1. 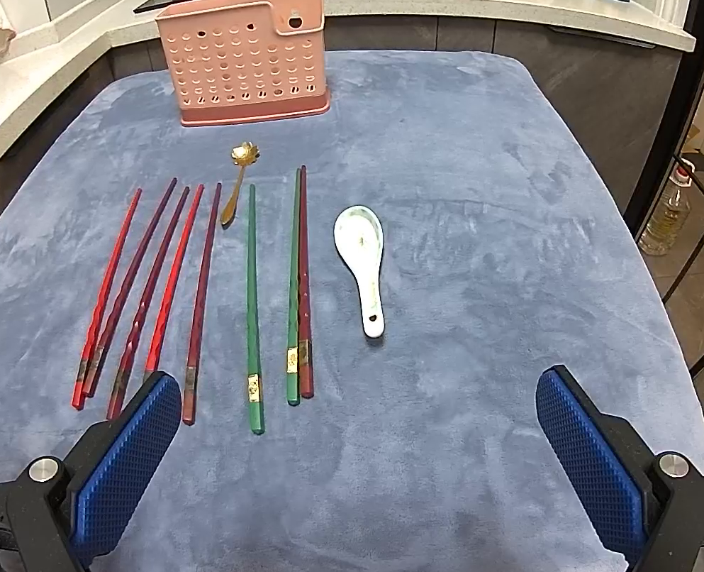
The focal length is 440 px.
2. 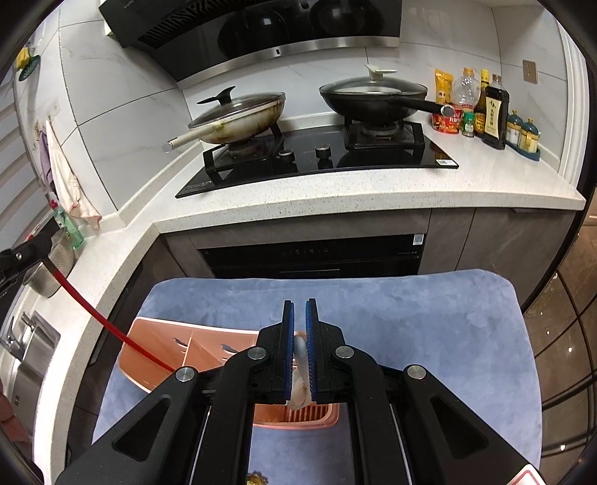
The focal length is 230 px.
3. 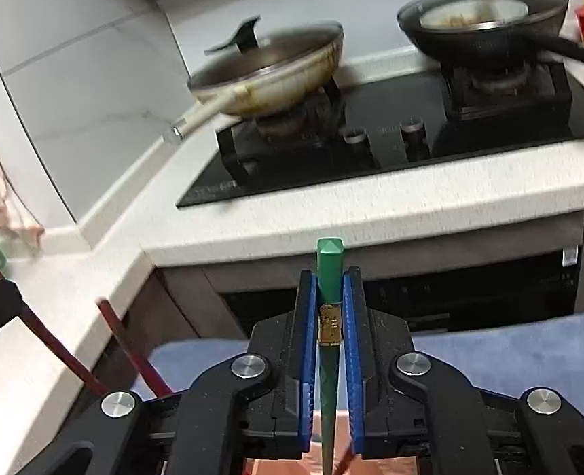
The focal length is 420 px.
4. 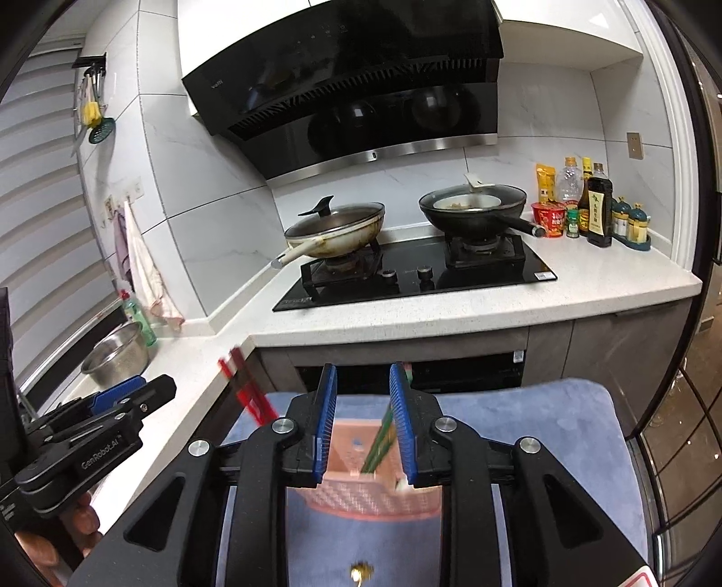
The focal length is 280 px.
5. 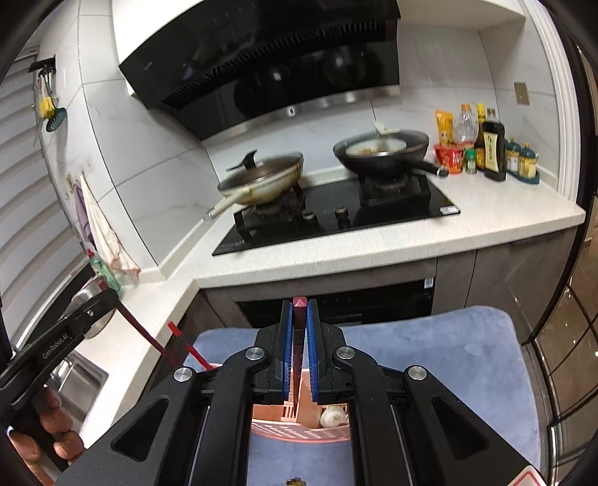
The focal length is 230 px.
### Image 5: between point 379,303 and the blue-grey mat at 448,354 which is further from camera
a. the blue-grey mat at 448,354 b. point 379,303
b.

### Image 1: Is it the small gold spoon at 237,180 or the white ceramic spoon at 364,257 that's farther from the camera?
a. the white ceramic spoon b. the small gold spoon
b.

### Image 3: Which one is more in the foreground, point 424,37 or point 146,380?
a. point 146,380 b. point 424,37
a.

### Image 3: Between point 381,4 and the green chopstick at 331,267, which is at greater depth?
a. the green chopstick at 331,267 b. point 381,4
b.

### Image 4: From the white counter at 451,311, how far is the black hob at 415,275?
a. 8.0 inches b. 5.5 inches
a.

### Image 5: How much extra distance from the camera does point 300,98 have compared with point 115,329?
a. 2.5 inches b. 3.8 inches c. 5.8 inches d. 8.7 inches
d.

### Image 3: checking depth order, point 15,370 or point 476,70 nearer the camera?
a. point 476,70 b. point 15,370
b.

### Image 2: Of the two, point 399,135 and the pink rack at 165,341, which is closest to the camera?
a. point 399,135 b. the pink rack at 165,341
b.

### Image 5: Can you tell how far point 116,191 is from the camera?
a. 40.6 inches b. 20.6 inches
b.

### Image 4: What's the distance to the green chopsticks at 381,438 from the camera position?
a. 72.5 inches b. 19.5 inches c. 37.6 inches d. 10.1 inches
d.

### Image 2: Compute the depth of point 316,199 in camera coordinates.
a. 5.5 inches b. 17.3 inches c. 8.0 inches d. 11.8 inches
b.

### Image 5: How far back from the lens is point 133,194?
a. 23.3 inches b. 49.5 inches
a.

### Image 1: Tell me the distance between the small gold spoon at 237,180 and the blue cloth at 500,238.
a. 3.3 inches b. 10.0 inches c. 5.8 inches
b.

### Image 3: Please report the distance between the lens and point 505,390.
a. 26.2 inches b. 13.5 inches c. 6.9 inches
b.

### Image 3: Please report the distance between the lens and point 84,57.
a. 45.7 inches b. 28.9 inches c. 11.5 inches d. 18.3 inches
b.

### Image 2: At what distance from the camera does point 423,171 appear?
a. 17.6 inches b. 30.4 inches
a.

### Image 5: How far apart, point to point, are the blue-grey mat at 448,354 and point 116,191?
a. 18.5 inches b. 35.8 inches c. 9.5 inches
b.

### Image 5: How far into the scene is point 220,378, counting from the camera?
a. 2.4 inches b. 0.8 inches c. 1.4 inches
a.

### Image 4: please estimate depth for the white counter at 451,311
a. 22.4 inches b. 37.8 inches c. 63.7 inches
a.

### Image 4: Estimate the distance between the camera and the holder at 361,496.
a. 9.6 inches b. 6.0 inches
a.

